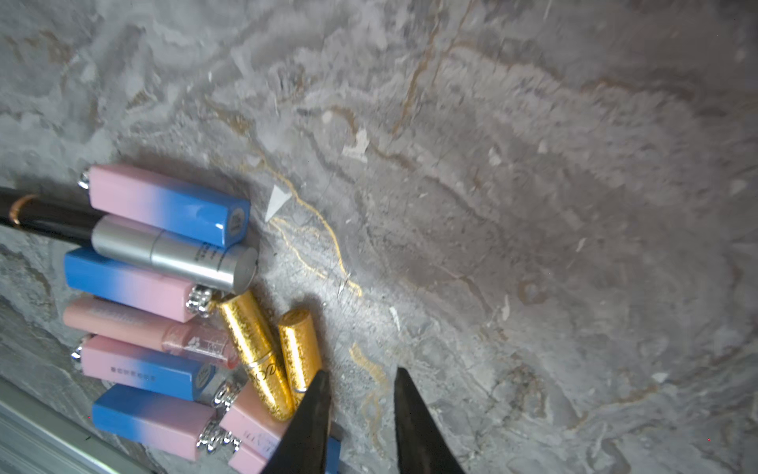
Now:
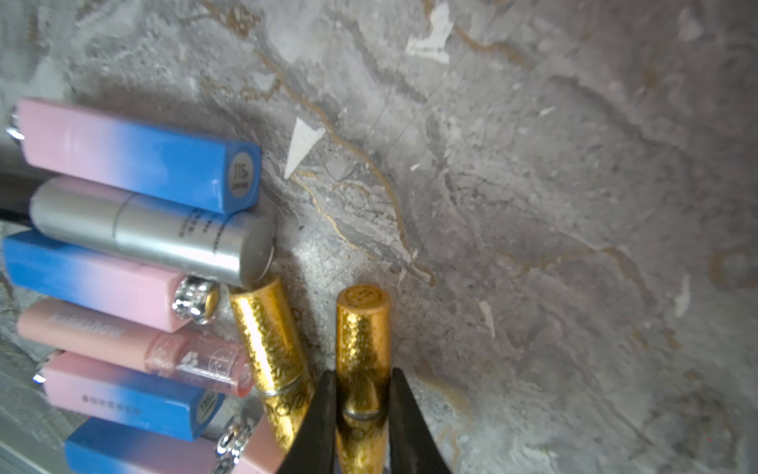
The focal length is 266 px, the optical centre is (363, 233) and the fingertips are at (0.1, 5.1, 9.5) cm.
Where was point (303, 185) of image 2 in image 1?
[277, 227]
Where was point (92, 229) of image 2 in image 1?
[135, 252]
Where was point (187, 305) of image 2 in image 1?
[196, 304]
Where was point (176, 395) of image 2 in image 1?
[182, 367]
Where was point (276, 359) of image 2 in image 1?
[252, 342]
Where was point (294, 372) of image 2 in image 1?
[266, 351]
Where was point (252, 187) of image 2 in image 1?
[243, 227]
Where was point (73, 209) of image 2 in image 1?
[122, 238]
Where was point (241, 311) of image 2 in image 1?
[225, 312]
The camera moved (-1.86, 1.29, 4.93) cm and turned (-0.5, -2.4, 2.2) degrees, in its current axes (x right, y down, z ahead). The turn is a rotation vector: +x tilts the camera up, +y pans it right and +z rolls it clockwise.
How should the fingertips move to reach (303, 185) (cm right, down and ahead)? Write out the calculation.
Same point in image 1: (277, 227)
Lens distortion: small
Without the rotation = (277, 227) rotated by (0.5, 2.4, -2.2) degrees = (289, 228)
Disparity in y = 228 - 185 = 43 px
Pixels from centre = 228 - 233 = -5 px
Depth = (focal length × move down - pixels from centre × move ahead) / disparity = (266 × 1.29 - (-5) × 4.93) / 43 = (343.14 - (-24.65)) / 43 = 367.79 / 43 = 8.6 cm
Right of the camera ≈ -2.0 cm
Down from the camera ≈ -1.4 cm
From the fingertips = (right, down, depth) - fingertips = (-2.0, -1.4, 8.6) - (0.1, 5.1, 9.5) = (-2.1, -6.5, -0.9) cm
Is that point where the fingertips would close? no
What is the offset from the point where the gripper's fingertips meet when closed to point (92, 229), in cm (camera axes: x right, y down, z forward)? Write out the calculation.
Same point in image 1: (135, 252)
Lens distortion: small
Without the rotation = (135, 252) rotated by (0.5, 2.4, -2.2) degrees = (155, 257)
Disparity in x = 155 - 92 = 63 px
Pixels from centre = 155 - 363 = -208 px
Depth = (focal length × move right - pixels from centre × move ahead) / disparity = (266 × (-1.86) - (-208) × 4.93) / 63 = (-494.76 - (-1025.44)) / 63 = 530.68 / 63 = 8.4 cm
Right of the camera = (x - centre x) × depth / focal length = (92 - 363) × 8.4 / 266 = -8.6 cm
Down from the camera = (y - centre y) × depth / focal length = (229 - 233) × 8.4 / 266 = -0.1 cm
From the fingertips = (right, down, depth) - fingertips = (-8.6, -0.1, 8.4) - (0.1, 5.1, 9.5) = (-8.7, -5.2, -1.1) cm
Is that point where the fingertips would close? no
